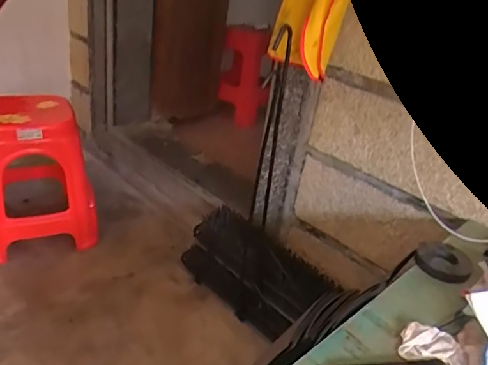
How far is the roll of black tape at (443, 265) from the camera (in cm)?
81.9
